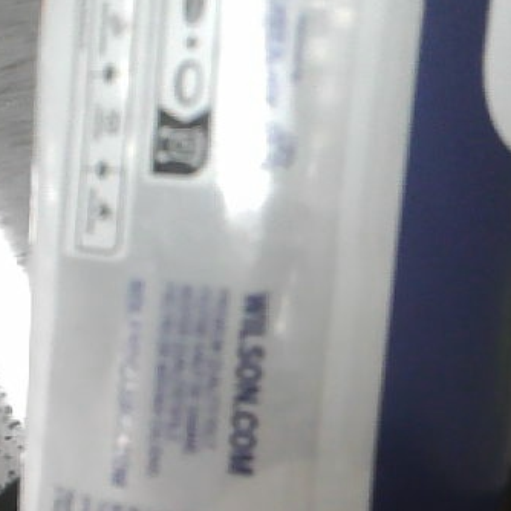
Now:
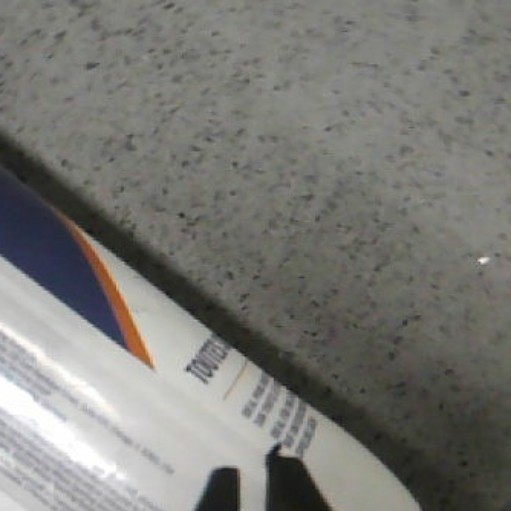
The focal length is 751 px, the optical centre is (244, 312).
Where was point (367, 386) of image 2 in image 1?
out of view
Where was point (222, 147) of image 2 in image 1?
hidden
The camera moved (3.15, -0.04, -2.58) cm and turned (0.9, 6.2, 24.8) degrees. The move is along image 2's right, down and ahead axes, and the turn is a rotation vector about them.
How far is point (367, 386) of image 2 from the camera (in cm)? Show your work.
In image 1: out of view, so can't triangulate
Depth by eye ≈ 23.6 cm
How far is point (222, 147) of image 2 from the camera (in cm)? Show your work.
In image 1: hidden, so can't triangulate
Depth by eye ≈ 23.8 cm
